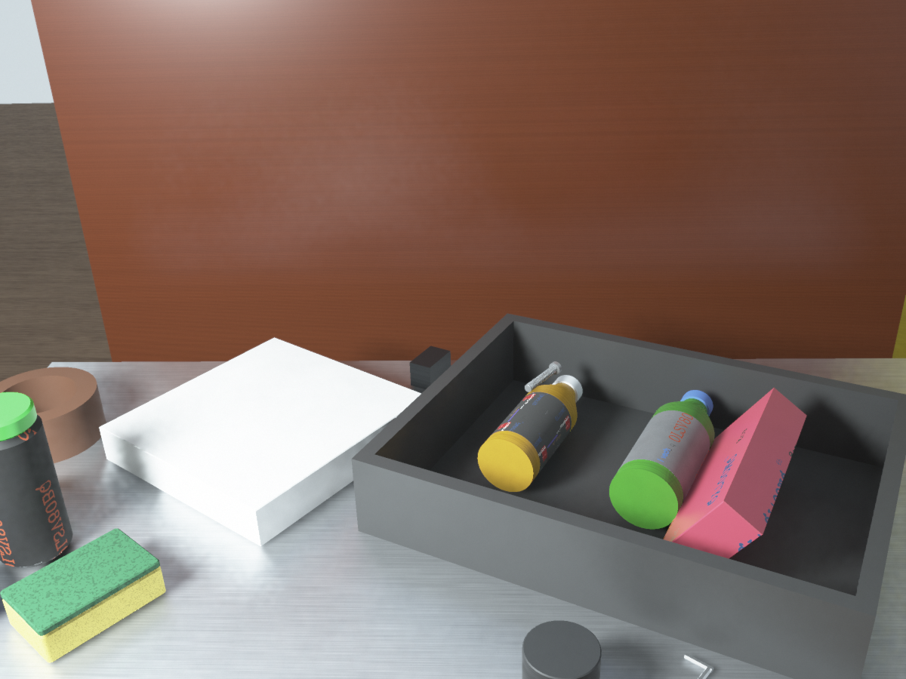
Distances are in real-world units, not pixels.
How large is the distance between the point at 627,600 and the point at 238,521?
0.329m

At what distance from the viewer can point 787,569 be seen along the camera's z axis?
2.423 feet

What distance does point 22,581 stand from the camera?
2.322 feet

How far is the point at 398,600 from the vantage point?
725 millimetres

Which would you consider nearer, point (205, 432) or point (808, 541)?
point (808, 541)

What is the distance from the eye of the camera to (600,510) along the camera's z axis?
0.812 metres

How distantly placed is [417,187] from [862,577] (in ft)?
2.319

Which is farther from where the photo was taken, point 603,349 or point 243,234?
point 243,234

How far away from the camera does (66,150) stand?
1.150 m

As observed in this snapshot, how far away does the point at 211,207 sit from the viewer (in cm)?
117.6

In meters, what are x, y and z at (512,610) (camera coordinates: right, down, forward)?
(0.045, 0.207, 0.712)

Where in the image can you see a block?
[429, 367]

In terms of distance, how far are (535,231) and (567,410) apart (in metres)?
0.357

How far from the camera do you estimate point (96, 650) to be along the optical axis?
0.688m

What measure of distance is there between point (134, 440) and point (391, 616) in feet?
1.040

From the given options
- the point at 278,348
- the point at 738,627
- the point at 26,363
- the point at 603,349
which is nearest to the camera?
the point at 738,627

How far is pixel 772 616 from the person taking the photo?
2.074 feet

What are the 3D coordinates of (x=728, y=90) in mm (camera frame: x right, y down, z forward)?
(319, -289, 1083)
